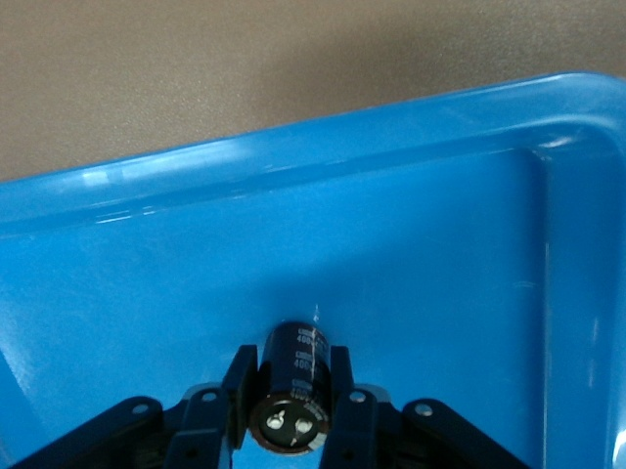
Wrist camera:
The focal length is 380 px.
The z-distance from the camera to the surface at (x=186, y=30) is 0.139m.
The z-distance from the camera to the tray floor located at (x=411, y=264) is 0.163m.
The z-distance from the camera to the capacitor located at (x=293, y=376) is 0.137m.
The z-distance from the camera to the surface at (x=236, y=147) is 0.117m.
